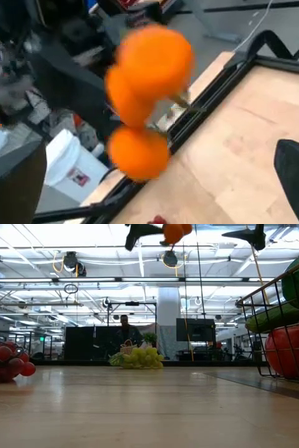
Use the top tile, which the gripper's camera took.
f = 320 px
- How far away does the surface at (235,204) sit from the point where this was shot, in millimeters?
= 559
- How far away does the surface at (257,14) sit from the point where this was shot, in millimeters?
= 2860
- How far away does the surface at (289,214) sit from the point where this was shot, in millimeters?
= 478
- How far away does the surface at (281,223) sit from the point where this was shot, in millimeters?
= 477
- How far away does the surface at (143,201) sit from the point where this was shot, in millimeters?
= 751
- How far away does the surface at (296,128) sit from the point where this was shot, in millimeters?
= 572
